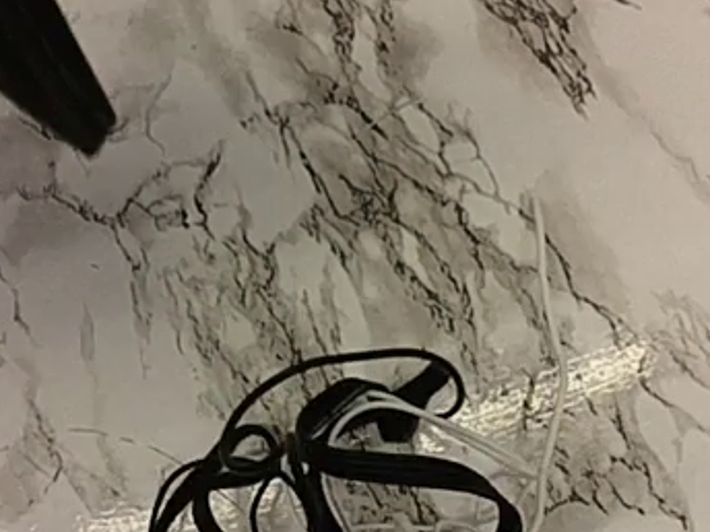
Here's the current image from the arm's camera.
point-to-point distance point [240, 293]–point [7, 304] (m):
0.090
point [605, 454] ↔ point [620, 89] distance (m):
0.133
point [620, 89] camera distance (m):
0.250
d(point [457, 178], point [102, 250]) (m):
0.128
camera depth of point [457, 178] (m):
0.244
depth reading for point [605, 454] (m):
0.217
